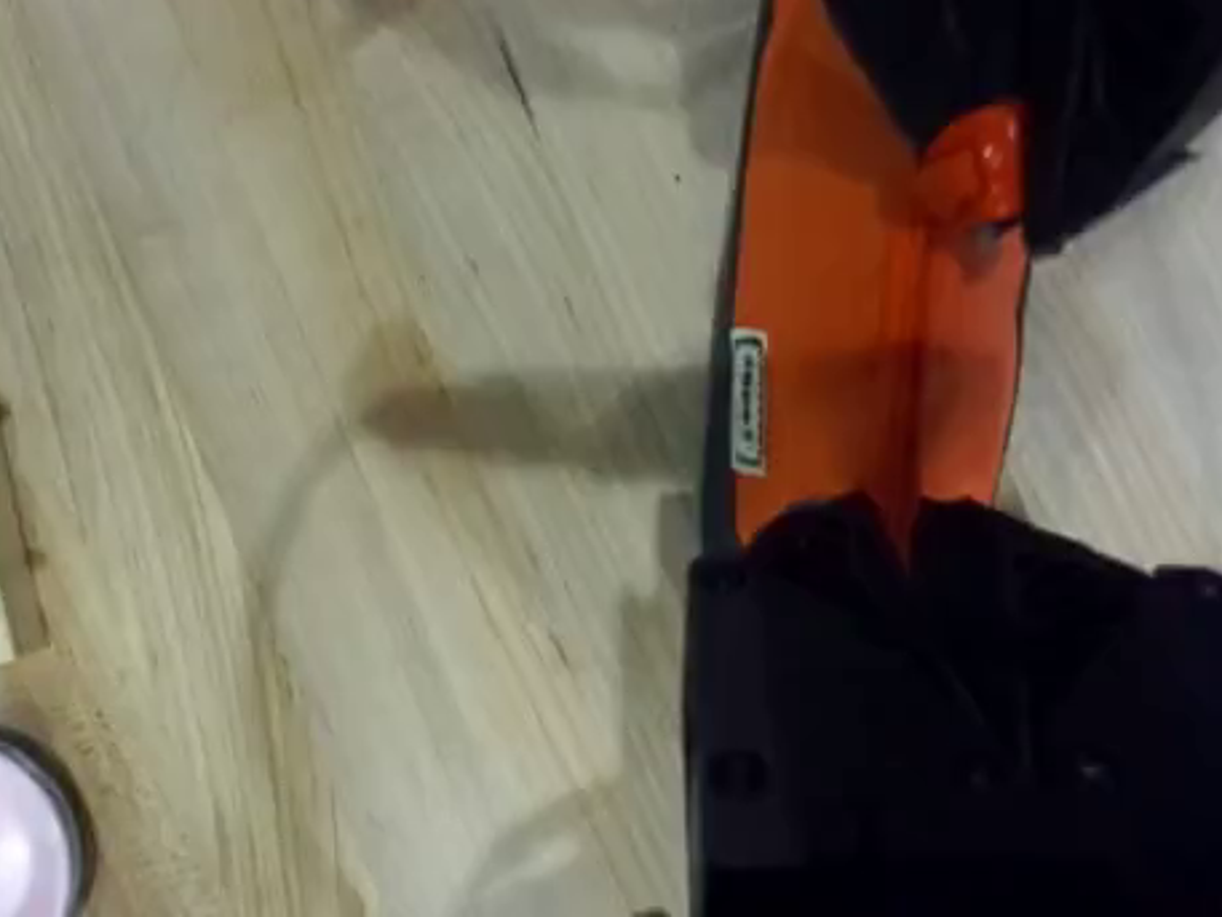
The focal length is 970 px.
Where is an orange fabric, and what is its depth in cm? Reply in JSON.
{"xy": [881, 300], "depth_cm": 20.4}
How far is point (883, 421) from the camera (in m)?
0.21
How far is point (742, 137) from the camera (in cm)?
29.1
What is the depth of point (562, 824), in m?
0.30
